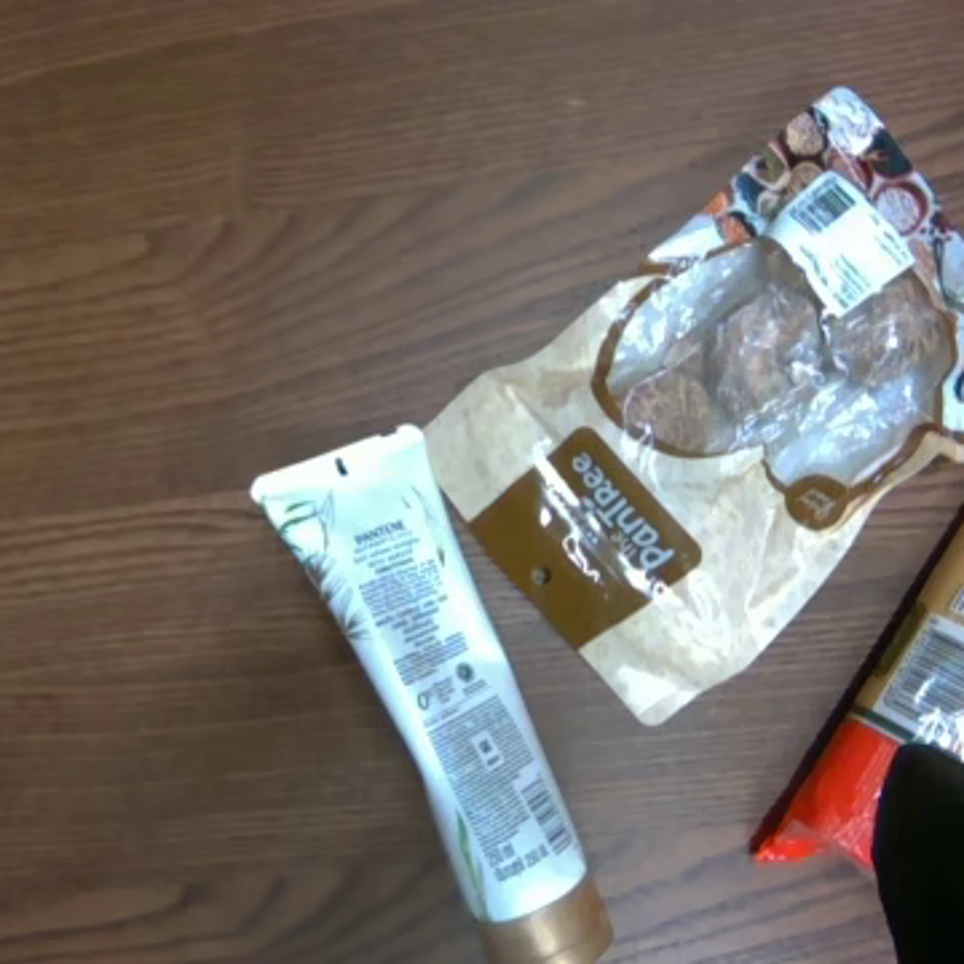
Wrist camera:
**Suppose the packet at <665, 459> gets towed away from the tube. Which side of the packet at <665, 459> is at the front, right or left?**
right

**If the packet at <665, 459> should be pushed toward the tube, do the fingers go on its left or right side in the camera image?**
right

